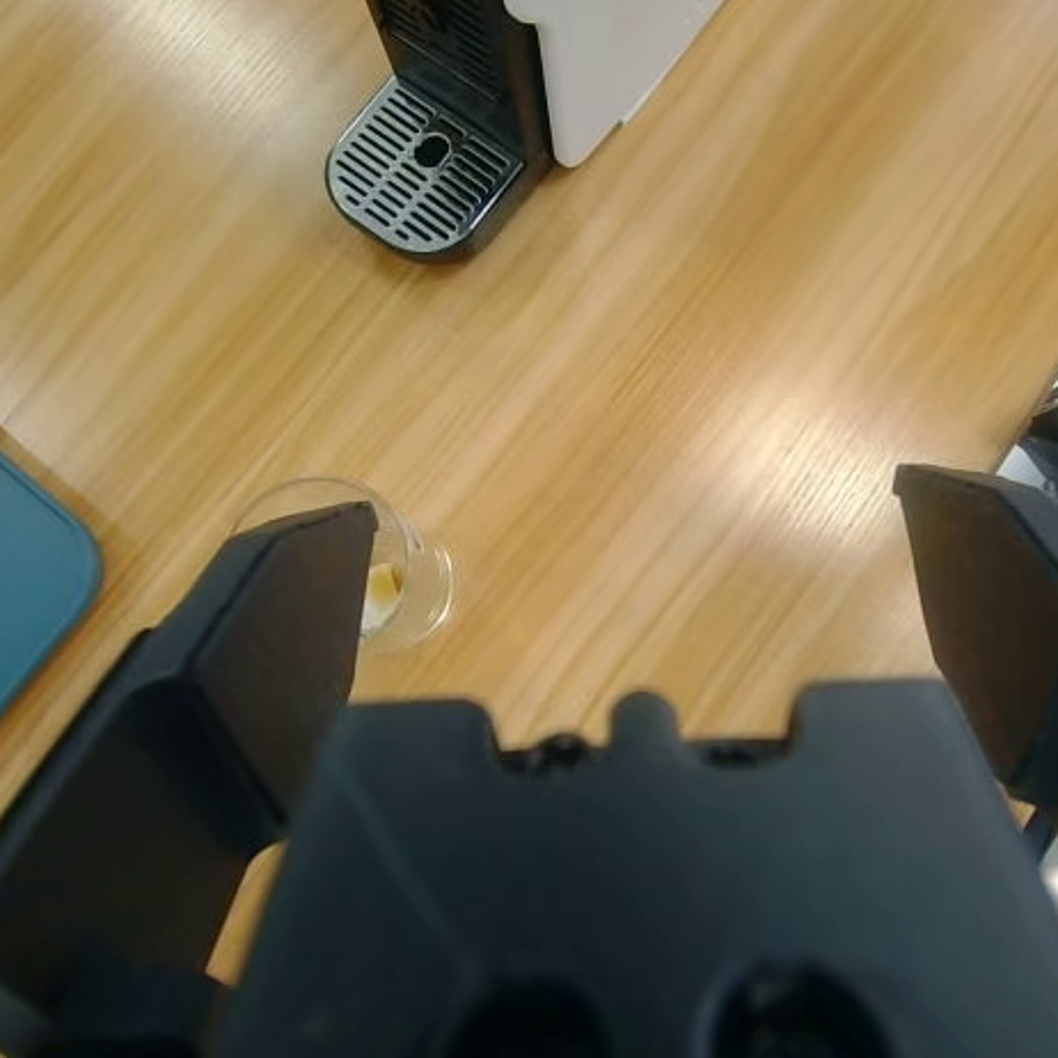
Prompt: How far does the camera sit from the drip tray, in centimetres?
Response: 33.7 cm

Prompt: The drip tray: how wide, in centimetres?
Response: 8.2 cm

